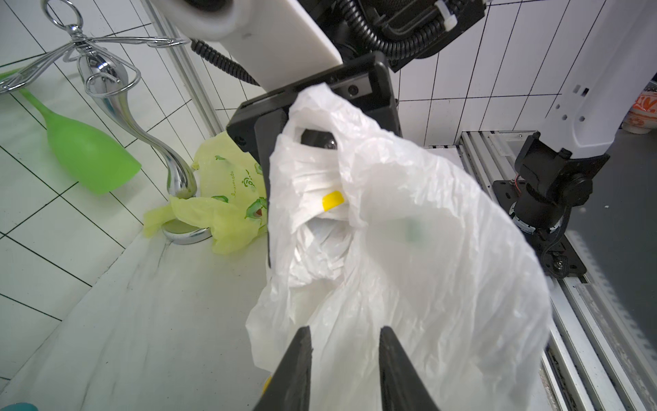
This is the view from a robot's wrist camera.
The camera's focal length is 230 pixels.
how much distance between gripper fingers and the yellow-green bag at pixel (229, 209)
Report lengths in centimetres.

34.3 centimetres.

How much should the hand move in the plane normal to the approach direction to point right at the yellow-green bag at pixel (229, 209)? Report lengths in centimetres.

18.4 centimetres to the left and 8.8 centimetres down.

